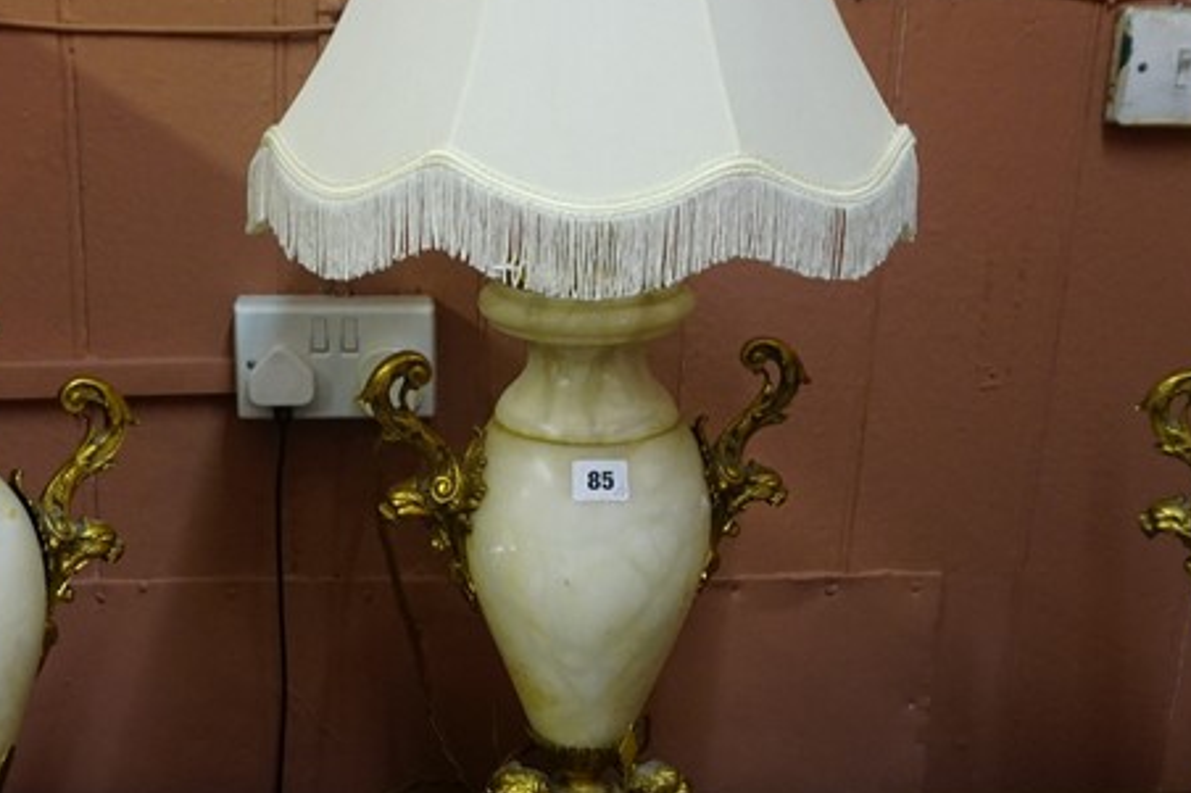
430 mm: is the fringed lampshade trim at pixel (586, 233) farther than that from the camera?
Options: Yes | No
Yes
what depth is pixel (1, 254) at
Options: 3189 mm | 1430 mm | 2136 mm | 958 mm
1430 mm
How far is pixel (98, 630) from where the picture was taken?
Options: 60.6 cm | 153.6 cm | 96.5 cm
153.6 cm
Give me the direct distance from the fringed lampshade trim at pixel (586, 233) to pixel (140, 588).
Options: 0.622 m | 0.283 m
0.622 m
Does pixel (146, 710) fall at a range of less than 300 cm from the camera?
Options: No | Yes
Yes
